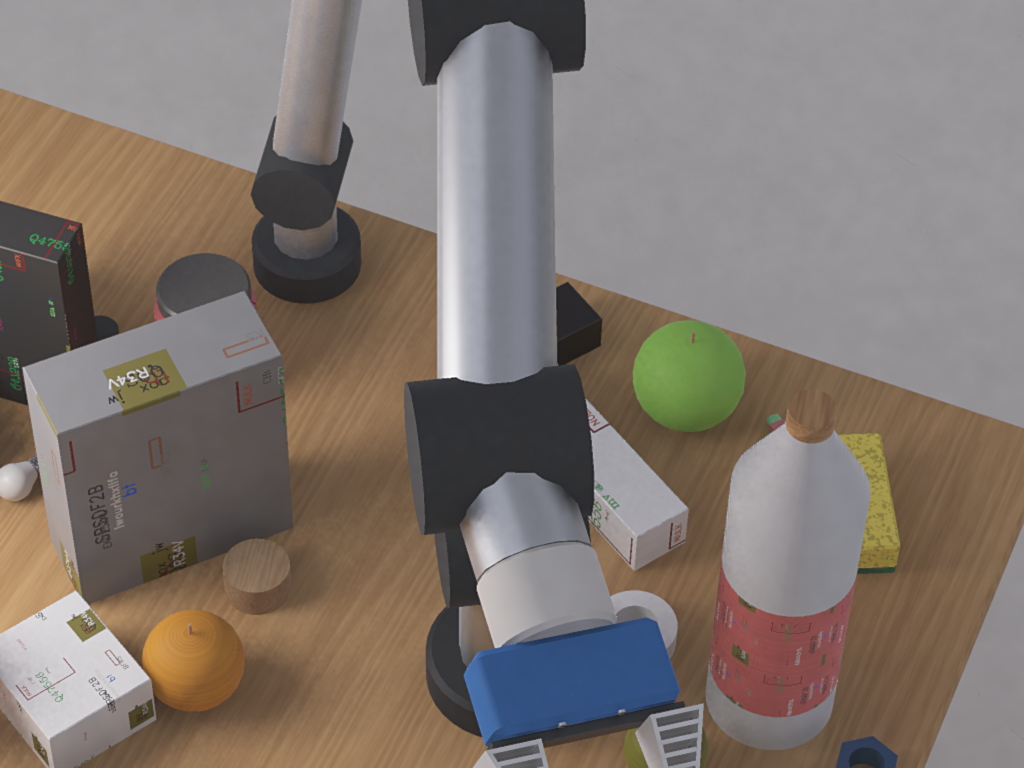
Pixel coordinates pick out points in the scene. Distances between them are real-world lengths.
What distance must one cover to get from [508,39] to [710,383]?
531mm

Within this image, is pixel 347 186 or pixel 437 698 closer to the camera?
pixel 437 698

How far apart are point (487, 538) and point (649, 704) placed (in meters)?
0.123

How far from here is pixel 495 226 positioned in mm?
1640

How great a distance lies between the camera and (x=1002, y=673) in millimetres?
3035

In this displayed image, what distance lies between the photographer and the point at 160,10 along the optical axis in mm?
3646

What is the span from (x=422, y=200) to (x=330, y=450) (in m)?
1.288

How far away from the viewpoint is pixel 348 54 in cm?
210.8

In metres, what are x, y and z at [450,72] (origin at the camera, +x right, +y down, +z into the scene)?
(-0.035, -0.176, 1.685)

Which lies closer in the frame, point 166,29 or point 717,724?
point 717,724

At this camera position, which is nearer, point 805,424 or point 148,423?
point 805,424

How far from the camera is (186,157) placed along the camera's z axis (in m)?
2.377

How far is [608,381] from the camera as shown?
2234 mm

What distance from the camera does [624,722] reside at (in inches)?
61.85

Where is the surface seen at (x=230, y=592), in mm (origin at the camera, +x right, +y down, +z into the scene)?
(-197, 146, 2083)

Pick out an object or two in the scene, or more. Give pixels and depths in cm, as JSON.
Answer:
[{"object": "box", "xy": [162, 445], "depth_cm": 200.4}, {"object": "bottle", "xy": [787, 579], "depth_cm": 187.7}]

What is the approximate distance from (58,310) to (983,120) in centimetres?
171.0

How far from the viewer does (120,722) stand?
2.004 m
